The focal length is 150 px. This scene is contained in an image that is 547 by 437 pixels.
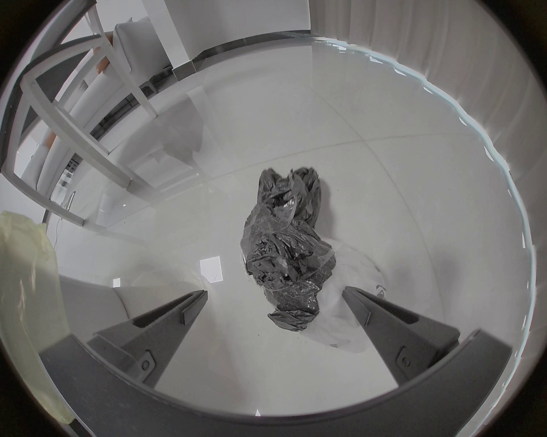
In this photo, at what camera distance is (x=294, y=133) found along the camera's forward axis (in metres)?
0.237

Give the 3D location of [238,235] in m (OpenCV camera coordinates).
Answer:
(-0.043, 0.020, 0.184)

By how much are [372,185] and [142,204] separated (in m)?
0.406

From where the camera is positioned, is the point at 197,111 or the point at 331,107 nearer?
the point at 331,107

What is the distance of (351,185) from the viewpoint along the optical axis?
0.185 meters

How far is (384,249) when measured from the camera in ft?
0.485

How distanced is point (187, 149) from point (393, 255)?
15.70 inches

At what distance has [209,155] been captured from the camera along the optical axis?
249 millimetres

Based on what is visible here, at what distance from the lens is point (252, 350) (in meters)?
0.129

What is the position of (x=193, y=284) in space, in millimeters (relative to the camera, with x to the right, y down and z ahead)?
(-103, 84, 167)

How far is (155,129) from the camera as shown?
0.364 meters

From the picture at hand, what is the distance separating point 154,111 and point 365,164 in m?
0.737

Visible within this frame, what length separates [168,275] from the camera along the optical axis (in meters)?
0.175

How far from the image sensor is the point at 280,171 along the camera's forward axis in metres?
0.208

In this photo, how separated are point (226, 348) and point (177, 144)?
402 millimetres

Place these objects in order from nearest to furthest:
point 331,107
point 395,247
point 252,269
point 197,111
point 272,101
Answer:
point 252,269 < point 395,247 < point 331,107 < point 272,101 < point 197,111

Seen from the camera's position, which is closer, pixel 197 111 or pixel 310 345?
pixel 310 345

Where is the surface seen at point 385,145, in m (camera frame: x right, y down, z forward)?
(0.198, -0.131, 0.204)

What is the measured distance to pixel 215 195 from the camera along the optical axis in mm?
211

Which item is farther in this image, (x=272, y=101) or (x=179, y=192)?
(x=272, y=101)

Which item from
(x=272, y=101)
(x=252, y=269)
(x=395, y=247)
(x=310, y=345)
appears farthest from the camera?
(x=272, y=101)

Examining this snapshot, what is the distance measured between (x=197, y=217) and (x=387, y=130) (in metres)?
0.375

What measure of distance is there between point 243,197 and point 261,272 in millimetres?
136
